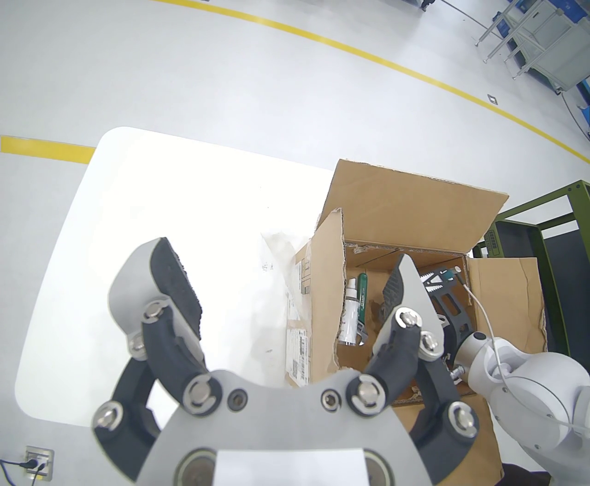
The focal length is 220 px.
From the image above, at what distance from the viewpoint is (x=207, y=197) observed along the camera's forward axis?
0.489 meters

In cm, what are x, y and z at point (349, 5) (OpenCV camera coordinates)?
(60.6, -234.5, 196.9)

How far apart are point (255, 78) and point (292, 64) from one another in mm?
347

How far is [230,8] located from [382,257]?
2.266 m

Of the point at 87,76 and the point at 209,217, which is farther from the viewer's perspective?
the point at 87,76

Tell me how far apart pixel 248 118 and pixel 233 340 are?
1.338 m

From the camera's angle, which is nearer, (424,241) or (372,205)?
(372,205)

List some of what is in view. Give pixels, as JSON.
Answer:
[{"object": "green rack", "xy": [552, 220]}]

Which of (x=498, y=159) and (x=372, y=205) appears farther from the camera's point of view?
(x=498, y=159)

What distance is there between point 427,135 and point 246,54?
1477 millimetres

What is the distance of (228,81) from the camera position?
1377 millimetres

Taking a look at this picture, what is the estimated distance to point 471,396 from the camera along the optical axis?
32.5cm

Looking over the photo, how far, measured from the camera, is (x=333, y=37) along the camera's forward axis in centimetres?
175.4

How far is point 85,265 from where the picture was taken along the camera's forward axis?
397 millimetres

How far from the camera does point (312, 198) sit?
1.799 feet

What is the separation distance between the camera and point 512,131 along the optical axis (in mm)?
2021

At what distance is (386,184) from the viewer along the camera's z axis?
11.64 inches

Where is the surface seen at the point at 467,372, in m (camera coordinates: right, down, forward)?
(0.248, 0.175, 0.284)
